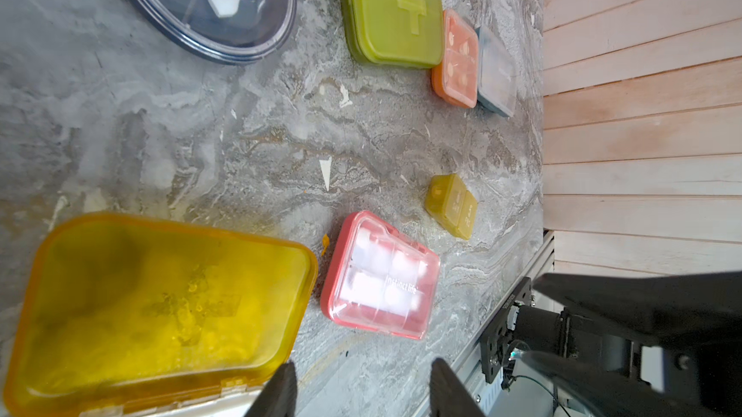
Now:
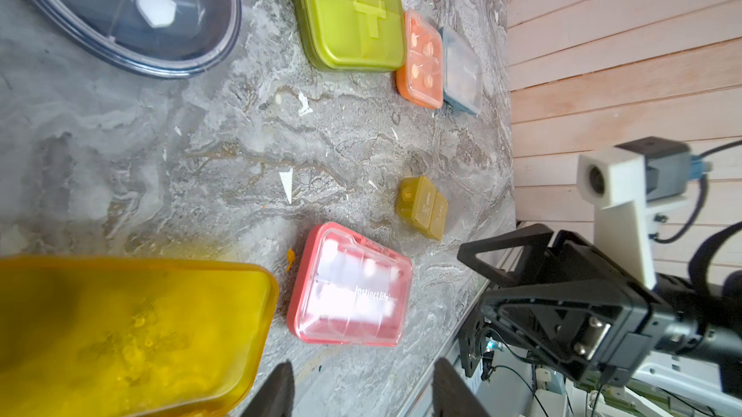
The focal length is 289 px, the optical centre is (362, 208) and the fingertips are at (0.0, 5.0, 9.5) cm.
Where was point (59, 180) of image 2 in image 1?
[135, 151]
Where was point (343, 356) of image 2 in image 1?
[368, 345]
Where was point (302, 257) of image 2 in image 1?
[337, 243]
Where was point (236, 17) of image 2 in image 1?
[292, 9]
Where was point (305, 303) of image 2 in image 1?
[339, 286]
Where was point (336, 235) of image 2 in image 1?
[369, 224]
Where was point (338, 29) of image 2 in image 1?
[381, 24]
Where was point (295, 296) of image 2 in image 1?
[329, 279]
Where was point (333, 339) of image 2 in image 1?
[363, 324]
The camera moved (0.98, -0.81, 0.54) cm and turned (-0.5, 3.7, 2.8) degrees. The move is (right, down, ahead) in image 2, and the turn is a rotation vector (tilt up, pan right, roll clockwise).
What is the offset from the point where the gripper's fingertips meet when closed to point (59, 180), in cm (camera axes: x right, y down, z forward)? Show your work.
Match in image 1: (135, 151)
Lens distortion: small
Without the rotation = (135, 151) rotated by (0.5, -3.7, -2.8) degrees = (100, 157)
Shift in x = 100 - 59 = 41 px
Pixels from centre = 100 - 362 = -262 px
Depth = (focal length * move right - pixels from centre * move ahead) / shift = (289 * 0.98 - (-262) * 0.54) / 41 = (283.22 - (-141.48)) / 41 = 424.7 / 41 = 10.4 cm
Right of the camera = (x - centre x) * depth / focal length = (59 - 362) * 10.4 / 289 = -10.9 cm
Down from the camera = (y - centre y) * depth / focal length = (180 - 208) * 10.4 / 289 = -1.0 cm
From the fingertips = (right, down, depth) - fingertips = (-10.9, -1.0, 10.4) - (0.0, 5.0, 9.5) = (-10.9, -6.0, 0.9) cm
Between the fingers? no
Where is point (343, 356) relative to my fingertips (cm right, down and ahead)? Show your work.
Match in image 1: (368, 345)
Lens distortion: small
Without the rotation = (368, 345) rotated by (0.5, -3.7, -2.8) degrees = (356, 342)
Shift in y = 342 - 356 = -14 px
Pixels from centre = 342 - 208 = 134 px
Depth = (focal length * move down - pixels from centre * move ahead) / shift = (289 * (-0.81) - 134 * 0.54) / (-14) = (-234.09 - 72.36) / (-14) = -306.45 / (-14) = 21.9 cm
Right of the camera ~ -1.5 cm
Down from the camera ~ 10.5 cm
From the fingertips = (right, down, depth) - fingertips = (-1.5, 10.5, 21.9) - (0.0, 5.0, 9.5) = (-1.5, 5.5, 12.4) cm
Between the fingers? no
